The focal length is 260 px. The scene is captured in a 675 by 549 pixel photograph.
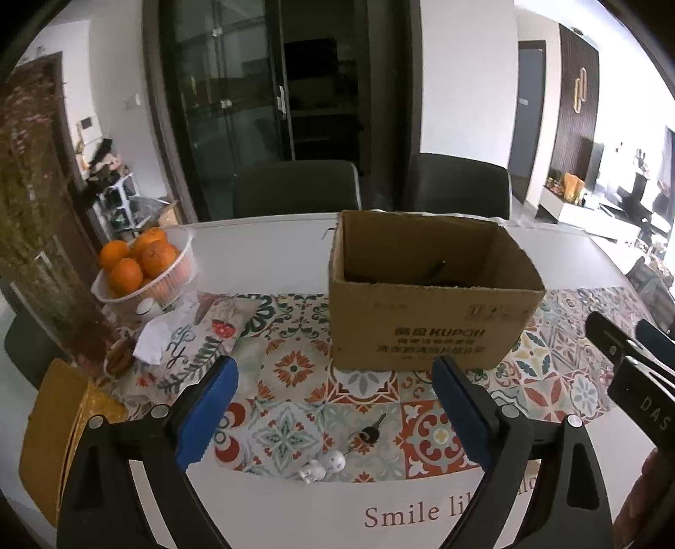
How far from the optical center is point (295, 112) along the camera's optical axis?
132.6 centimetres

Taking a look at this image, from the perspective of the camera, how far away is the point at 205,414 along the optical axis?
77 mm

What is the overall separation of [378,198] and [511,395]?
1605 mm

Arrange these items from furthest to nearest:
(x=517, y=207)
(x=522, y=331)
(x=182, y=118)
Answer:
(x=517, y=207)
(x=182, y=118)
(x=522, y=331)

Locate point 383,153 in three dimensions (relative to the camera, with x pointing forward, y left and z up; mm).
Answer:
(1466, -309, 844)

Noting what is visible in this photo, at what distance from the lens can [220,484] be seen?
0.215 metres

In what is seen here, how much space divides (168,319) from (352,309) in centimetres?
22.8

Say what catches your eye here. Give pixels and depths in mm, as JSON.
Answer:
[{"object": "patterned table", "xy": [295, 368], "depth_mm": 336}, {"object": "key", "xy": [371, 431], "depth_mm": 263}, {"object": "cardboard box", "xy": [426, 321], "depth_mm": 245}]

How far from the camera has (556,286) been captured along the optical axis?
1.360ft

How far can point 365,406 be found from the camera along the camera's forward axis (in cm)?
29.2

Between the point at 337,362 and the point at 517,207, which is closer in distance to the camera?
the point at 337,362

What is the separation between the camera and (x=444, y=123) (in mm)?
1108

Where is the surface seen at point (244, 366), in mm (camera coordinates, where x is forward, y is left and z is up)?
(339, 127, -112)

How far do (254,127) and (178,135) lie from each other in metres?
0.529

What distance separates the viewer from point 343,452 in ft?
0.819

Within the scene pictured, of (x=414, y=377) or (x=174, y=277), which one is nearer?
(x=414, y=377)

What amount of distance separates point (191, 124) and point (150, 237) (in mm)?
1334

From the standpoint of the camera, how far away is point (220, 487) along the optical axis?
0.212 meters
